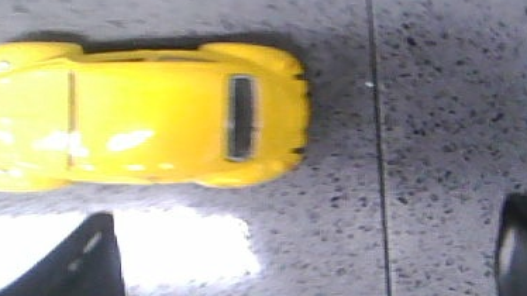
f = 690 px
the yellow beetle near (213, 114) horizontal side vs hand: left
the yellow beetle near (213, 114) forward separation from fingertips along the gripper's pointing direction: 0.09 metres
